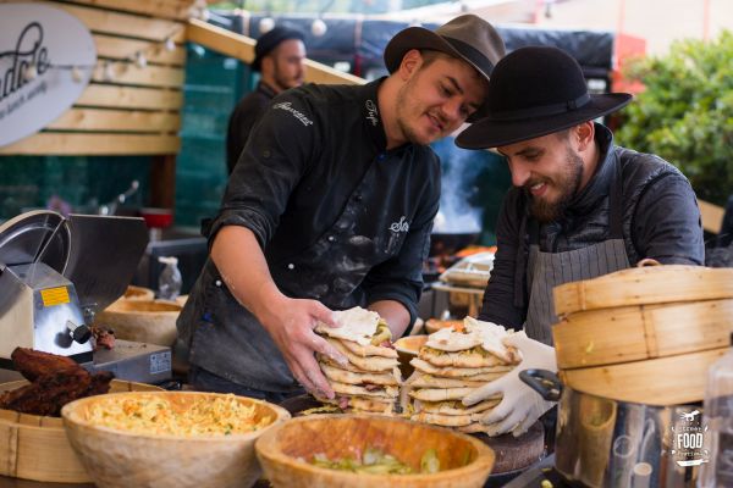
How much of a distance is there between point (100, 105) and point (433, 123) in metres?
5.19

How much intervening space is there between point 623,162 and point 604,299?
1.11 m

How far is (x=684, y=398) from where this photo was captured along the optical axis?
78.7 inches

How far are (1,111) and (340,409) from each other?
5130 millimetres

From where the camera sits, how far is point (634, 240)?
2908 mm

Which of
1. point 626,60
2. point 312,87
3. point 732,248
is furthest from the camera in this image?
point 626,60

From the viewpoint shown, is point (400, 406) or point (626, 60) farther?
point (626, 60)

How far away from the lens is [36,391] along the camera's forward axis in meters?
2.29

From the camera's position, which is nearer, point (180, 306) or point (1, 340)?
point (1, 340)

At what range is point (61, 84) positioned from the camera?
742 centimetres

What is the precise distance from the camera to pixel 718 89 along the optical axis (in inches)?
372

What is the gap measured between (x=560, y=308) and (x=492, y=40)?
1.35m

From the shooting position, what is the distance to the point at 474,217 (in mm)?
7004

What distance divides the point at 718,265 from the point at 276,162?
2.19 m

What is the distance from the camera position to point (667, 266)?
6.79 ft

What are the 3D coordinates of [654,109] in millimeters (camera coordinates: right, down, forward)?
(2697, -1265, 9742)

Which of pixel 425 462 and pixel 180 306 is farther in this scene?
pixel 180 306

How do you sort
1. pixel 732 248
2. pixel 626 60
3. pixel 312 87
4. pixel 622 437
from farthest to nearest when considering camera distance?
pixel 626 60, pixel 732 248, pixel 312 87, pixel 622 437

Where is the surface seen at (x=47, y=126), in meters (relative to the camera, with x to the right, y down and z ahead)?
(-2.27, -0.84, 7.38)

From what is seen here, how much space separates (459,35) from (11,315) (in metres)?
1.54

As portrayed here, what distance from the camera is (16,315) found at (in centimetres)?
281

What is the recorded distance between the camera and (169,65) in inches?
337

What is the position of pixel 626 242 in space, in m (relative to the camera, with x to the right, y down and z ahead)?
(0.73, -0.01, 2.92)
